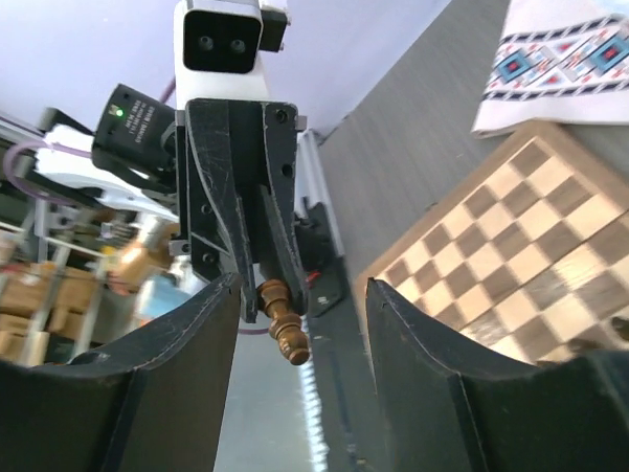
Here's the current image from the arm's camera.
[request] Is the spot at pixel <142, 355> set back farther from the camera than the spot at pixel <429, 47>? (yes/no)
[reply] no
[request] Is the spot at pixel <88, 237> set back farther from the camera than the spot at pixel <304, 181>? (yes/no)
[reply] yes
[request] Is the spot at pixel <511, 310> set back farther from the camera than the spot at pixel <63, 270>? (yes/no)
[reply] no
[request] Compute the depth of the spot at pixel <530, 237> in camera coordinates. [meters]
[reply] 0.37 meters
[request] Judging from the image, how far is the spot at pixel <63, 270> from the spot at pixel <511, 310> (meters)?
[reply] 4.02 meters
